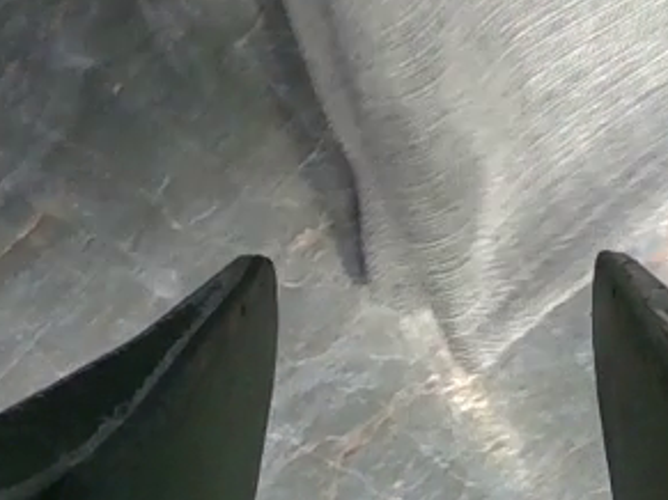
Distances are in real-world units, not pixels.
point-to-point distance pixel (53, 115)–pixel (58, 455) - 7.7 cm.
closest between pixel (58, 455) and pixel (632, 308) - Pixel (58, 455).
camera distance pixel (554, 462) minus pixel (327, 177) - 6.7 cm.
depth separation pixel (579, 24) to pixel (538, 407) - 5.2 cm.
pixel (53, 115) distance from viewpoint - 14.7 cm.
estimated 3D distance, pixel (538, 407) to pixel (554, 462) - 2.1 cm.
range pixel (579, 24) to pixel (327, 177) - 5.4 cm.
